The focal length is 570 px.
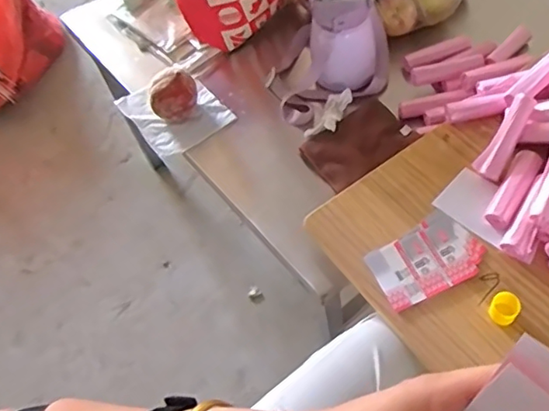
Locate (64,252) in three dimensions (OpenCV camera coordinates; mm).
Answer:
(-513, 115, 1475)

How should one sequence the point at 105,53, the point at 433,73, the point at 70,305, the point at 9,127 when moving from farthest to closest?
the point at 9,127
the point at 70,305
the point at 105,53
the point at 433,73

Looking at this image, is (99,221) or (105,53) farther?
(99,221)

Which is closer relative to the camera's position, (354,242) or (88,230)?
(354,242)

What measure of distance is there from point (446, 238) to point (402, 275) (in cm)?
7.6

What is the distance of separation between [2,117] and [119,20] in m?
0.886

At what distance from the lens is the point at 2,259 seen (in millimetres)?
1531

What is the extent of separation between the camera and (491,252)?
681 millimetres

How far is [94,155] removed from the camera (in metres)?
1.665

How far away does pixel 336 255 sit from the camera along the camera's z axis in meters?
0.720

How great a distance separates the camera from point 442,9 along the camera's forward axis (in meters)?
0.933

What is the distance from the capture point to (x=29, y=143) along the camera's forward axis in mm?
1763

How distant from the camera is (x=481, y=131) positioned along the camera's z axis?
2.578ft

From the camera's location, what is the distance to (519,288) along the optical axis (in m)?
0.654

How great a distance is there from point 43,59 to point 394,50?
4.442ft

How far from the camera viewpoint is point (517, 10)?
6.089ft

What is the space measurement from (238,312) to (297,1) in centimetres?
67.4

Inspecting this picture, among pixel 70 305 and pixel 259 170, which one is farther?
pixel 70 305

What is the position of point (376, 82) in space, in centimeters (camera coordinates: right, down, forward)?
(16.9, -20.4, 91.9)

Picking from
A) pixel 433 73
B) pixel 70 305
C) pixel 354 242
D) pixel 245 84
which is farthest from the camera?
pixel 70 305

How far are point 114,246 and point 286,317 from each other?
481 millimetres

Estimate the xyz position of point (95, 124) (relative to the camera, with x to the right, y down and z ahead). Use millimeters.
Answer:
(-517, -239, 1724)

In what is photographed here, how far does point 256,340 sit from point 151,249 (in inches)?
14.07
